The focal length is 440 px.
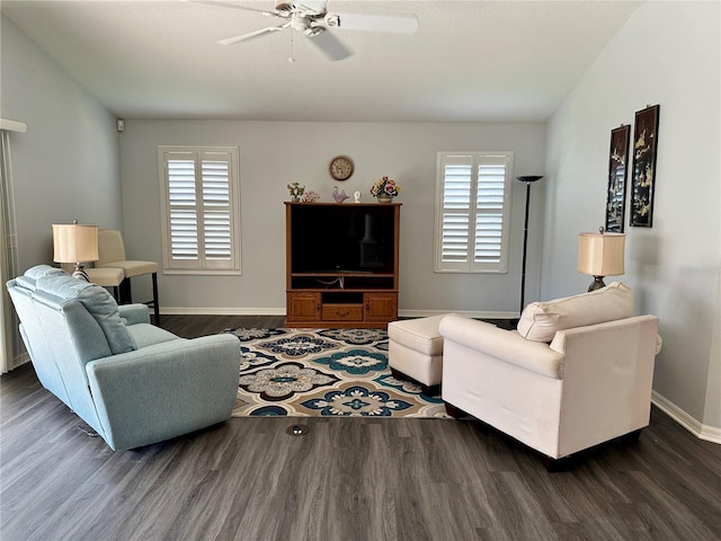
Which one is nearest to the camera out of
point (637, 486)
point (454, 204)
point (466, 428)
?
point (637, 486)

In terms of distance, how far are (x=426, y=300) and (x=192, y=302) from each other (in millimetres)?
3102

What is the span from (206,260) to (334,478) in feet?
13.6

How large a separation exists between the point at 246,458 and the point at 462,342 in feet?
4.63

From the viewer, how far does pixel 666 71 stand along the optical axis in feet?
10.5

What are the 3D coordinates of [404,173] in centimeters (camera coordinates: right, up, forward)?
(57, 125, 571)

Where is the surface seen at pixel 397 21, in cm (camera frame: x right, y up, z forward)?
(23, 155, 277)

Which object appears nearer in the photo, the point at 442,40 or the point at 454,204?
the point at 442,40

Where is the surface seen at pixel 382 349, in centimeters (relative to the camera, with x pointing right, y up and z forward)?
(22, -79, 445)

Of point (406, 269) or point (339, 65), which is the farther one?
point (406, 269)

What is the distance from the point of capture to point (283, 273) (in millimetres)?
5859

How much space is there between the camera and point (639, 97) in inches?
140

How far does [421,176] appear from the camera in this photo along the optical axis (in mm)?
5711

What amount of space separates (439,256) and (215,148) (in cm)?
319

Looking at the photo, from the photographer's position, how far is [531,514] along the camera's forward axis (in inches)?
80.4

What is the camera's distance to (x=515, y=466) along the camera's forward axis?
7.98ft

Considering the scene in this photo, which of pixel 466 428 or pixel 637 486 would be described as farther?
pixel 466 428

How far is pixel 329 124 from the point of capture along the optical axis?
566cm

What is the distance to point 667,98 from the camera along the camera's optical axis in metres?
3.17

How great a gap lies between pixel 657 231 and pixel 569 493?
2102mm

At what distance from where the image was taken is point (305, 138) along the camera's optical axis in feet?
18.6

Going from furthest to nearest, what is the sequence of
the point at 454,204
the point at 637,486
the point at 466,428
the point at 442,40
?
1. the point at 454,204
2. the point at 442,40
3. the point at 466,428
4. the point at 637,486

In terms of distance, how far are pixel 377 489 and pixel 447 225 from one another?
4025 mm
